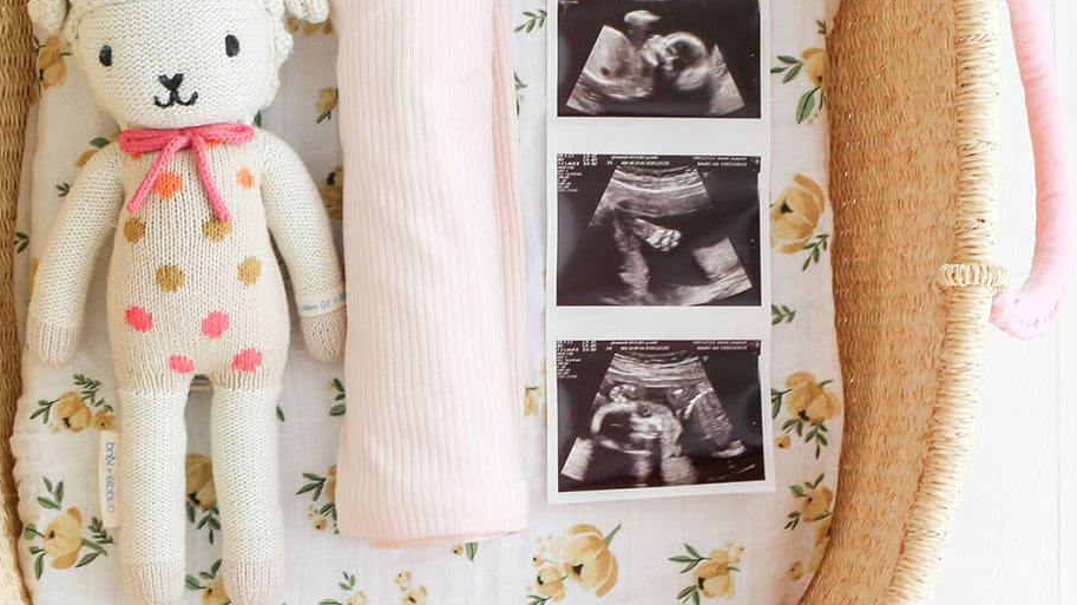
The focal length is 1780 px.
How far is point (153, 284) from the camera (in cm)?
81.8
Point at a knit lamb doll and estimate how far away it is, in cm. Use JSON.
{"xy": [186, 216], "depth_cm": 81.5}
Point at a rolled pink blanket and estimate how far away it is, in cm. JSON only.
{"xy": [427, 244], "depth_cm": 82.6}
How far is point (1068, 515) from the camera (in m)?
1.007
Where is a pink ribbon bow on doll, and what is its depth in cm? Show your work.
Position in the image: (182, 143)
Edges: (127, 155), (253, 136)
Size in the image = √((253 − 127)² + (155 − 136)²) = 127 px
Actual size ≈ 5.8 cm
Depth = focal length × actual size / size in the image = 1780 × 5.8 / 127 = 81.3 cm
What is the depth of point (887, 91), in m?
0.874
